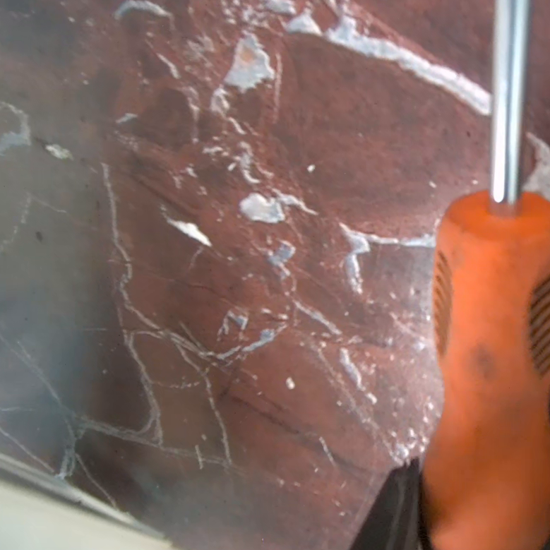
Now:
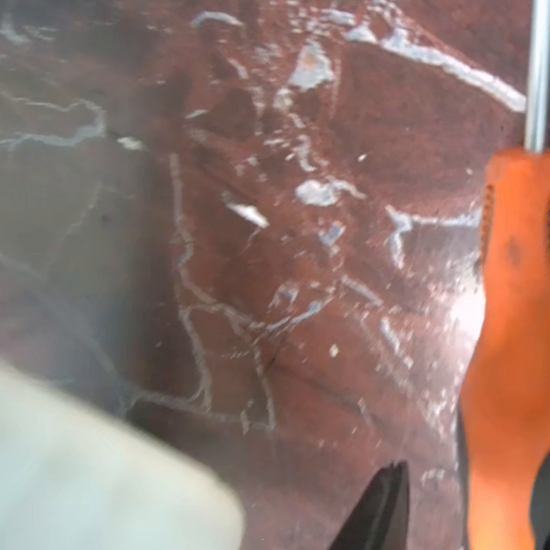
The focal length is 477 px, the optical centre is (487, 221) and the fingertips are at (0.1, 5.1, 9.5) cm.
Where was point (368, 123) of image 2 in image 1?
[316, 128]
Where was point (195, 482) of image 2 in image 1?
out of view
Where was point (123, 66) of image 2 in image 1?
[44, 64]
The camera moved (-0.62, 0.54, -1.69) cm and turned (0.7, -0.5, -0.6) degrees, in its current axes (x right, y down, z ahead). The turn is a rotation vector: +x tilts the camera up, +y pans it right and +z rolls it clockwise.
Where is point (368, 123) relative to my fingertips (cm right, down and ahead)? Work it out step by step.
In image 1: (316, 128)
Lens distortion: small
Corrected for the turn = (316, 128) rotated by (-0.7, 0.5, 0.6) degrees = (322, 133)
Shift in x = 322 − 368 = -46 px
Pixels from centre = 322 − 487 = -165 px
Depth = (focal length × move right − pixels from centre × move ahead) / shift = (477 × (-0.62) − (-165) × (-1.69)) / (-46) = (-295.74 − 278.85) / (-46) = -574.59 / (-46) = 12.5 cm
Right of the camera ≈ -3.1 cm
Down from the camera ≈ -2.4 cm
From the fingertips = (right, down, depth) − fingertips = (-3.1, -2.4, 12.5) − (0.1, 5.1, 9.5) = (-3.2, -7.5, 3.0) cm
Would closing now pinch that exact spot? no
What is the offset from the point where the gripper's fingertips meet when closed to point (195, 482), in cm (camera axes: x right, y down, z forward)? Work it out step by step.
In image 1: out of view, so can't triangulate
Depth ≈ 12.7 cm
Right of the camera ≈ -7.8 cm
Down from the camera ≈ 6.5 cm
From the fingertips = (right, down, depth) − fingertips = (-7.8, 6.5, 12.7) − (0.1, 5.1, 9.5) = (-7.9, 1.4, 3.2) cm
Would closing now pinch that exact spot? no
